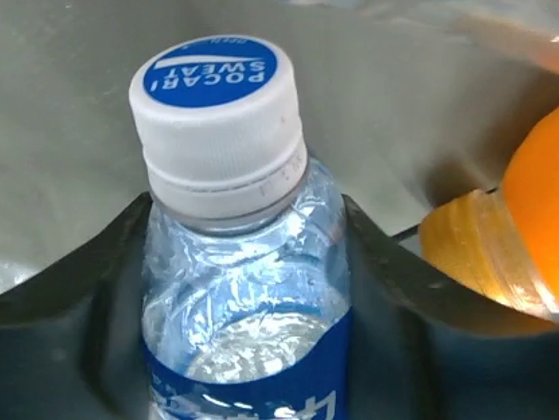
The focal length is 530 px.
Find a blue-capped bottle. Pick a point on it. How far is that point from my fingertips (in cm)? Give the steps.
Where the fingertips would meet: at (248, 206), depth: about 14.9 cm
Blue-capped bottle: at (247, 306), depth: about 9.5 cm
Forward = object depth - fingertip depth = 9.5 - 14.9 = -5.4 cm
Right of the fingertips: about 0.0 cm
Down from the fingertips: about 1.1 cm
Straight-line distance = sqrt(forward^2 + right^2 + down^2) = sqrt((-5.4)^2 + 0.0^2 + 1.1^2) = 5.5 cm
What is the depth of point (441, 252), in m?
0.144
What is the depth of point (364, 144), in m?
0.151
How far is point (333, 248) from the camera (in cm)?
10.1
